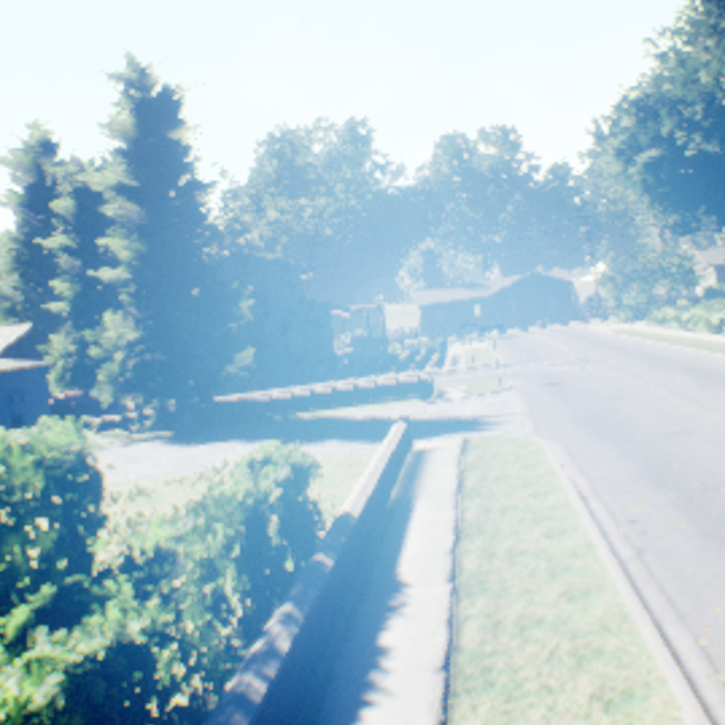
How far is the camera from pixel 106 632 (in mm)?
6322

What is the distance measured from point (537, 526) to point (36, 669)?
945 centimetres

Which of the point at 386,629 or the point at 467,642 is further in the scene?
the point at 386,629

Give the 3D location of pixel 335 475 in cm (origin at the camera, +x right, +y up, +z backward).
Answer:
(-59, -248, -2139)

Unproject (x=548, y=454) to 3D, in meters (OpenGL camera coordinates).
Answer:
(4.14, -1.86, -19.61)

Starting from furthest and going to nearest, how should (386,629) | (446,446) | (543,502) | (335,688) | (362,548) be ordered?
(446,446), (543,502), (362,548), (386,629), (335,688)

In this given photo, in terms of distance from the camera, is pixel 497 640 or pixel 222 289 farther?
pixel 222 289

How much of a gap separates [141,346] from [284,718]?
32.0m

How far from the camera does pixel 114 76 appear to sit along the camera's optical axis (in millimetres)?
36096

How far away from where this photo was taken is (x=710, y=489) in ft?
49.0

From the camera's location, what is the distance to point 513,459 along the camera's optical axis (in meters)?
19.6

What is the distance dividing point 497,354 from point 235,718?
170 feet

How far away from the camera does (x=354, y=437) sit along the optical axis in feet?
90.3

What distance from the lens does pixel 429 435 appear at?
25648mm

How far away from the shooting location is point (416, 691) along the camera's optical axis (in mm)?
8754

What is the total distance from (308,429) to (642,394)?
1141cm

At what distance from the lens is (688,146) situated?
4238cm

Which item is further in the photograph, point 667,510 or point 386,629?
point 667,510

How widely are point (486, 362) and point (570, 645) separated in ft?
140

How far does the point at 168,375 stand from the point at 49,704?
31554mm

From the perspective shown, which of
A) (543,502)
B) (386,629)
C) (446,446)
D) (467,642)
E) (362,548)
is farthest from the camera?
(446,446)

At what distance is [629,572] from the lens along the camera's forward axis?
11465mm

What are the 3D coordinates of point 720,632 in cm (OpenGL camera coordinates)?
(364, -262, -926)
